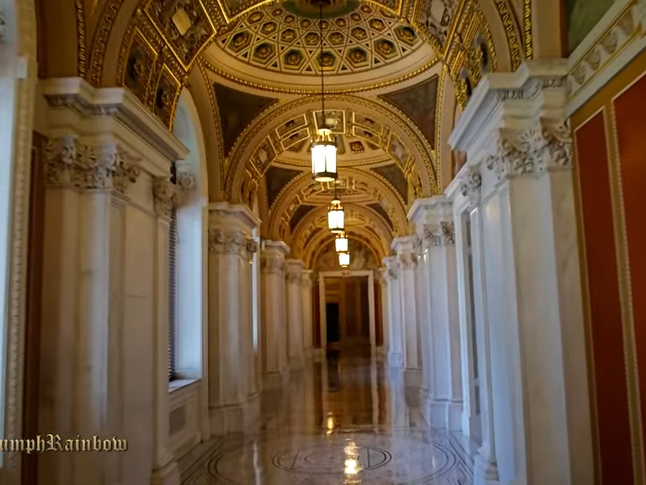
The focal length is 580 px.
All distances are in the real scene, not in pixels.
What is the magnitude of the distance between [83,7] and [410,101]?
7.71 metres

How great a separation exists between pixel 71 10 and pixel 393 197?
13489 millimetres

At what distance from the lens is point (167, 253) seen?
7.51 meters

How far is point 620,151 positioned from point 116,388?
4846 mm

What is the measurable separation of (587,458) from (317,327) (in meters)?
26.7

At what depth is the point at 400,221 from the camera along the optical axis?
17.9 metres

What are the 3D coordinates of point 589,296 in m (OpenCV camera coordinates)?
(2.30, 0.47, 4.98)

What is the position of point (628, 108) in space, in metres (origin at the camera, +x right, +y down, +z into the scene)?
(2.20, -0.96, 4.14)

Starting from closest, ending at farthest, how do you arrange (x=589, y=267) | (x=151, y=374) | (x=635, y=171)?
(x=635, y=171)
(x=589, y=267)
(x=151, y=374)

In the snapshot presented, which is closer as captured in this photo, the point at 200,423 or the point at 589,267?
the point at 589,267

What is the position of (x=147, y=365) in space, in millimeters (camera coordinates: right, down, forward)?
(-1985, 1386, 6627)

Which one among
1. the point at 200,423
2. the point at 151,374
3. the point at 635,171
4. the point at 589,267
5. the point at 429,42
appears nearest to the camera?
the point at 635,171

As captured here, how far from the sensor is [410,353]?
677 inches

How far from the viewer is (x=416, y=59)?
436 inches

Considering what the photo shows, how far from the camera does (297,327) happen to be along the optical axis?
2331cm

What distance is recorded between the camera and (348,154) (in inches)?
690

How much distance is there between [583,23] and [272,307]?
13.9m

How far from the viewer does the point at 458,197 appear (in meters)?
8.97

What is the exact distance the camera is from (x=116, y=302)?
18.7 ft

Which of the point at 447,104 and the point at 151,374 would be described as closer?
the point at 151,374

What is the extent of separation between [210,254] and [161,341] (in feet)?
13.3

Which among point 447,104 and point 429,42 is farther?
point 447,104

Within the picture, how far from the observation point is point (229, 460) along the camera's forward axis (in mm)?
8804
